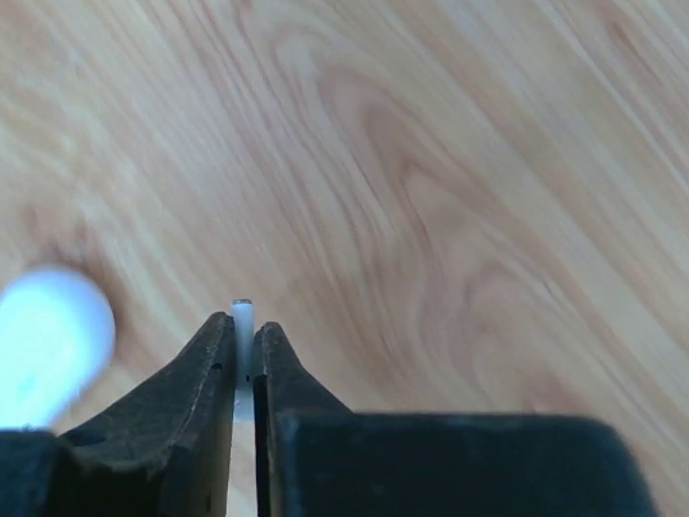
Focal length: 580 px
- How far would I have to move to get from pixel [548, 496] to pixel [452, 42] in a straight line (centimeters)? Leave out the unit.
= 16.2
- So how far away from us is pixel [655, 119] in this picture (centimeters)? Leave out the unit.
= 17.8
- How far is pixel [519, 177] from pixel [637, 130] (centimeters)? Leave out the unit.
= 3.4
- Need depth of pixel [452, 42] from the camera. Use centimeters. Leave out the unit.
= 17.4
